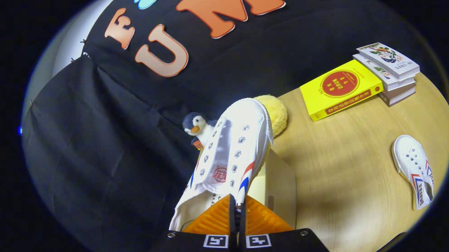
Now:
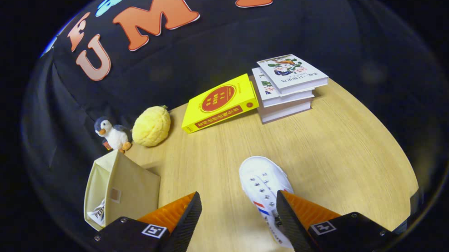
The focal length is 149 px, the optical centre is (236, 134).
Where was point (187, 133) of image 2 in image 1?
[313, 121]
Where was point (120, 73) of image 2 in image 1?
[200, 65]
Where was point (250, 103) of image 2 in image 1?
[378, 87]
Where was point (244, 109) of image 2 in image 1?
[372, 93]
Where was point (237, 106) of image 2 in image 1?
[368, 90]
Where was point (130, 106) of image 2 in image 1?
[217, 100]
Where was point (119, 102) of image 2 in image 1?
[199, 99]
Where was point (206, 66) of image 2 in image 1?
[306, 52]
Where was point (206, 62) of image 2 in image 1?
[305, 48]
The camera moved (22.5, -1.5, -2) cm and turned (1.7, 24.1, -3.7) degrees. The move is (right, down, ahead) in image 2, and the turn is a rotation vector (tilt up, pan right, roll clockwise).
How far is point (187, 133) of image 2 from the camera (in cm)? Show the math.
Match in image 1: (313, 121)
Lens distortion: too large to triangulate
Depth by eye ≈ 49.1 cm
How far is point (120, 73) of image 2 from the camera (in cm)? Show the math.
Match in image 1: (200, 65)
Lens distortion: too large to triangulate
Depth by eye ≈ 54.1 cm
